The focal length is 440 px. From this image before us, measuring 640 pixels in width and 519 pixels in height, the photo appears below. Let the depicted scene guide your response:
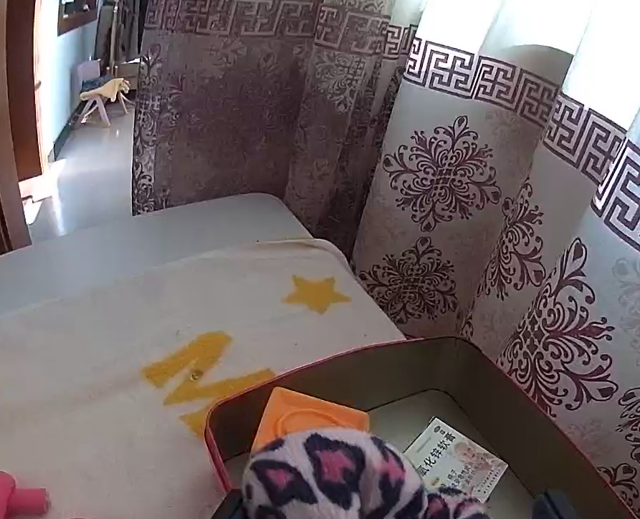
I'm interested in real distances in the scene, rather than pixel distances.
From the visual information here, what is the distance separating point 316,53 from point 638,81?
1.006 ft

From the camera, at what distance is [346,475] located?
0.298 feet

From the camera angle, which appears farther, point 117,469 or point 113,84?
point 113,84

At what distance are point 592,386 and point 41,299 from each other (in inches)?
18.21

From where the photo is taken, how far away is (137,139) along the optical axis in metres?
0.541

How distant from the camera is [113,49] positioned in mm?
2977

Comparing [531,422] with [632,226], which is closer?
[632,226]

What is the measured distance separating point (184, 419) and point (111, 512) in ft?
0.260

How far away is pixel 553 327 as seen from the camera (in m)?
0.243

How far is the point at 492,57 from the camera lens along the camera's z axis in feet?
1.232

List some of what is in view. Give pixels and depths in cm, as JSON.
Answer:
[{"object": "yellow-and-white towel", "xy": [67, 339], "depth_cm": 31.8}, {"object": "small box", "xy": [454, 457], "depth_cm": 20.0}, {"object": "red-rimmed tin container", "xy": [239, 407], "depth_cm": 21.7}]

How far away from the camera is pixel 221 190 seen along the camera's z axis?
54.2 centimetres

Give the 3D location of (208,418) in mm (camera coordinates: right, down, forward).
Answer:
(-56, 75, 202)

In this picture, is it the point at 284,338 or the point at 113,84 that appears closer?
the point at 284,338

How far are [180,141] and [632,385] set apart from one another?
501 millimetres

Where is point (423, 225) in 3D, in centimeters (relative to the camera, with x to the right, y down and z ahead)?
(11.7, -4.1, 49.7)

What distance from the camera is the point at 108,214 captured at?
6.322 feet

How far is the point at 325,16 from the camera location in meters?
0.413
